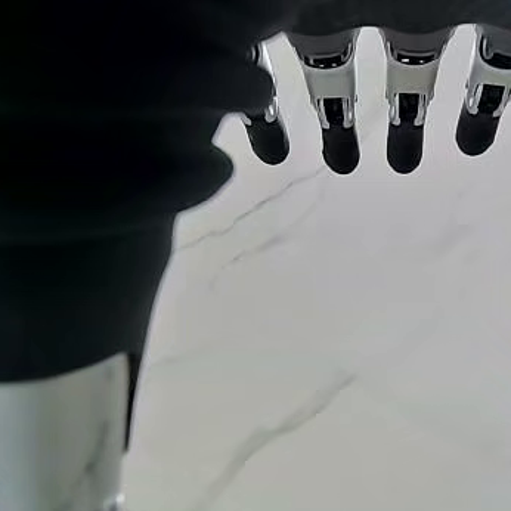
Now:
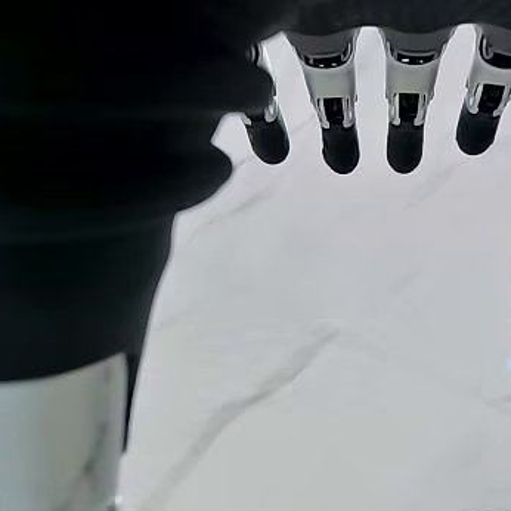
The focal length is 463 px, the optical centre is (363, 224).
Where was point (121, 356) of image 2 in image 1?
on the gripper
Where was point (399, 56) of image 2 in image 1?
on the gripper
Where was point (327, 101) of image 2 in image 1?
on the gripper
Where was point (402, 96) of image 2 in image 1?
on the gripper
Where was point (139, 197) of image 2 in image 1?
on the gripper
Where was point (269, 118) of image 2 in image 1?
on the gripper
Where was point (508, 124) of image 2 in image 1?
out of view
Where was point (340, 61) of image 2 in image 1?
on the gripper
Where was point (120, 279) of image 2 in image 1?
on the gripper
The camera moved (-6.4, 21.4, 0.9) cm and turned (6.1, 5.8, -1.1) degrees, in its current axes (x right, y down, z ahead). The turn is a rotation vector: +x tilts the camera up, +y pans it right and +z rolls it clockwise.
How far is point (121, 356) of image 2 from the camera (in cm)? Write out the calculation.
Same point in image 1: it moves with the camera, so can't triangulate
Depth by eye ≈ 6.3 cm
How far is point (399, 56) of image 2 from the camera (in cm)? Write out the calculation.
Same point in image 1: it moves with the camera, so can't triangulate
Depth by eye ≈ 13.4 cm
